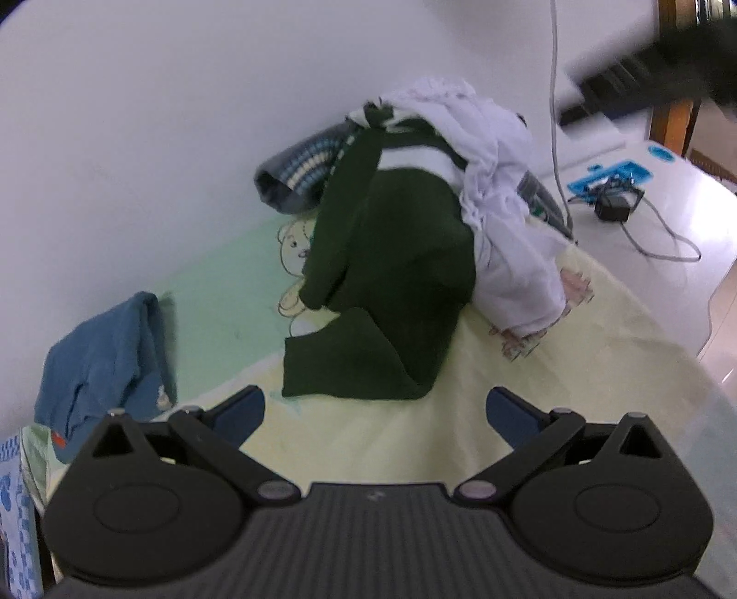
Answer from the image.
Input: Of the white garment seen at column 498, row 184 and the bed sheet seen at column 576, row 369, which one is farther from the camera?
Output: The white garment.
Input: Checking: how far is the folded blue garment seen at column 106, row 360 from my camera right now?
Output: 0.305 meters.
Input: Is the dark green sweater seen at column 392, row 277 in front of pixel column 595, row 49, as seen from the camera? Reply YES or NO.
Output: YES.
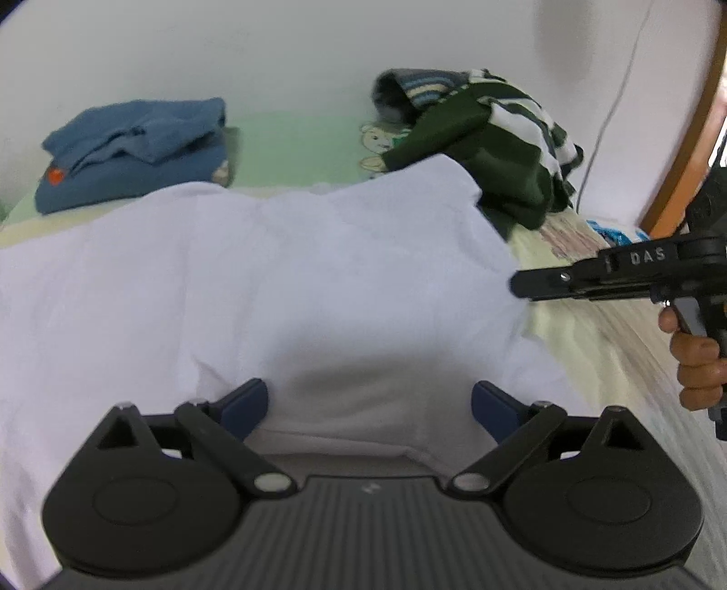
Input: Of the white wall seen at column 227, row 50 and pixel column 230, row 367, which one is farther from the camera?
Output: The white wall seen at column 227, row 50.
Input: Checking: how far is pixel column 357, row 299 from my camera right now?
Output: 0.200 meters.
Input: Is pixel column 418, row 411 in front of pixel column 398, row 176, as seen from the camera? Reply YES or NO.
Output: YES.
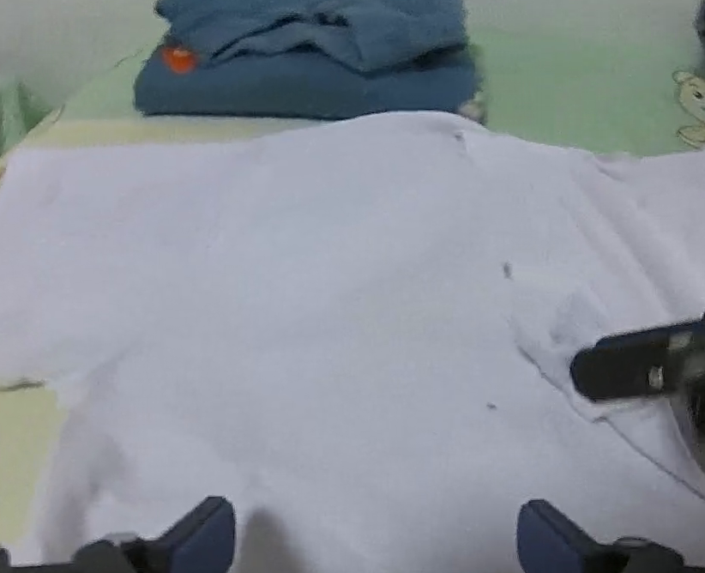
Input: Of the folded blue garment seen at column 307, row 41 and the white T-shirt seen at column 328, row 298, which one is farther from the camera?
Output: The folded blue garment.
Input: Checking: how far is pixel column 341, row 250 from my camera right now?
Output: 0.274 meters.
Input: Is pixel column 672, row 9 in front of pixel column 388, row 20, as seen from the camera? Reply YES or NO.
Output: NO.
